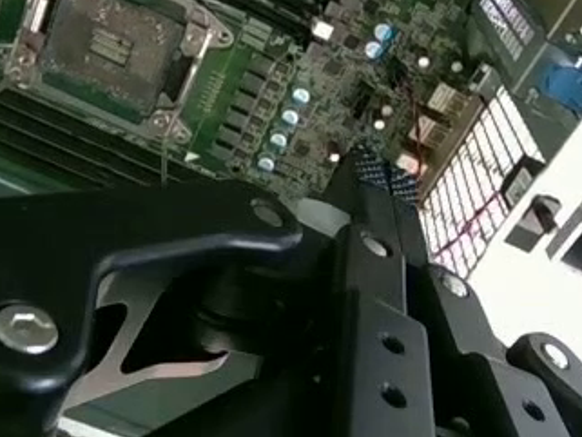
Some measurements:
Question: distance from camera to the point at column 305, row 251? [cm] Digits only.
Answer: 11.8

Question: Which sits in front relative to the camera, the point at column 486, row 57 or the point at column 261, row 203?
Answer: point at column 261, row 203

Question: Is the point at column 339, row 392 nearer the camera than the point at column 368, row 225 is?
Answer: yes

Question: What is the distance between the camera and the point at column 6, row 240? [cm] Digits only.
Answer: 8.4

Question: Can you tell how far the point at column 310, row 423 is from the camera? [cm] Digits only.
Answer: 8.2

